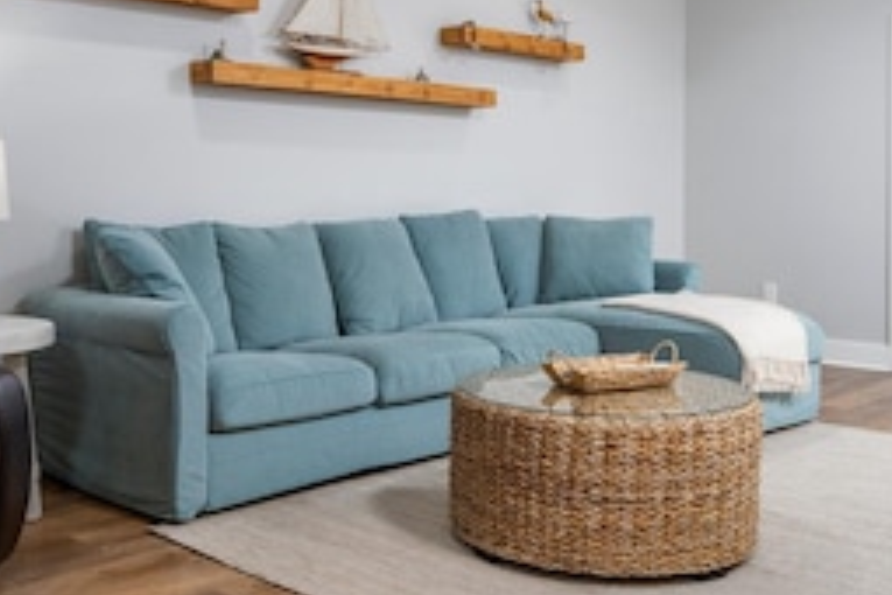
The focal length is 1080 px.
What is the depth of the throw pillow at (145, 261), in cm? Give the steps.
Opposite edges: (85, 225), (193, 299)
True size ≈ 45.0 cm
Size in the image = sqrt((193 - 85)^2 + (299 - 225)^2) = 131 px
Depth = focal length * true size / size in the image = 1080 * 45.0 / 131 = 371.0 cm
